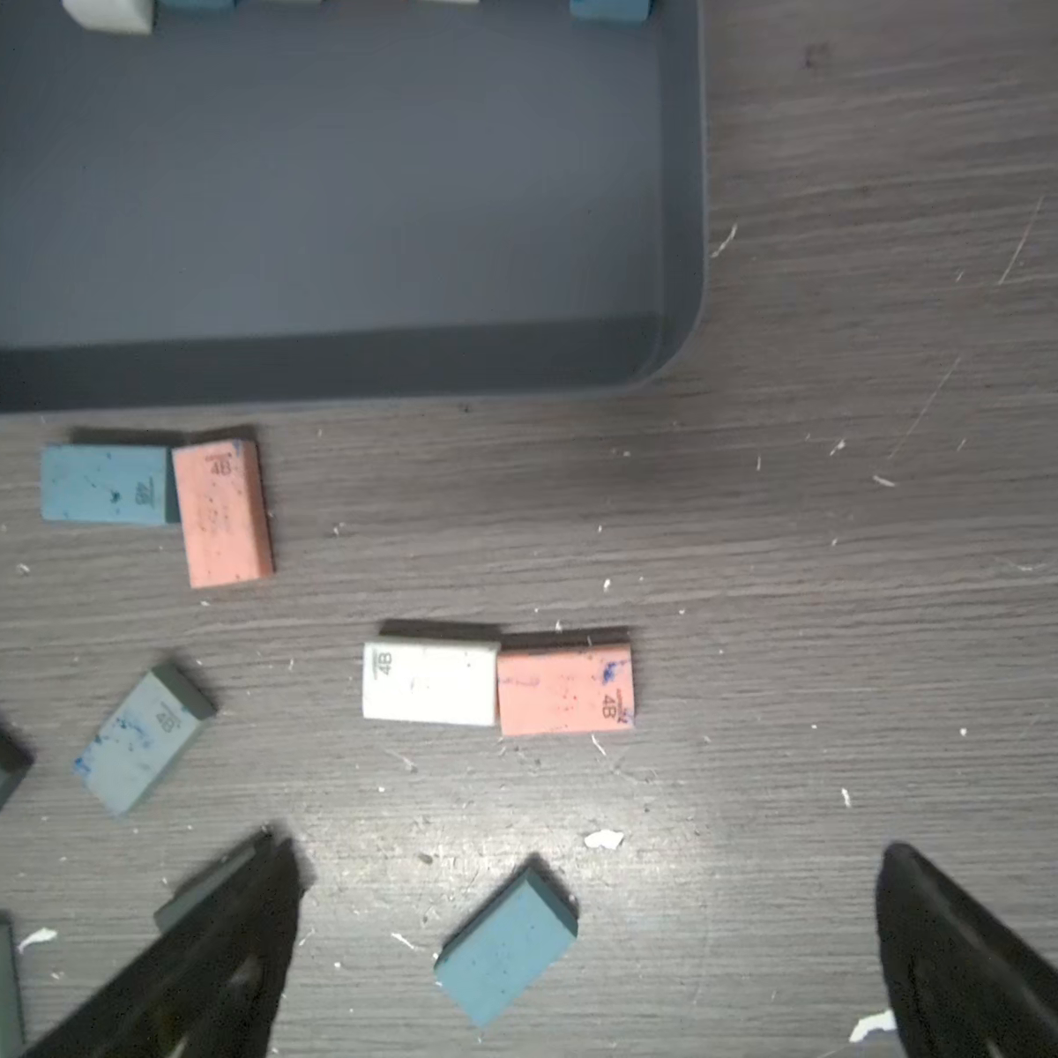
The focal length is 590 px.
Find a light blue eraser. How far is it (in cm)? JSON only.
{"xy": [153, 725], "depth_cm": 20.5}
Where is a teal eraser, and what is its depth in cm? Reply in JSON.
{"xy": [100, 482], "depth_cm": 20.3}
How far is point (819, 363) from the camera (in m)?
0.194
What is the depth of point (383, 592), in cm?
20.7
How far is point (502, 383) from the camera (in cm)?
19.9
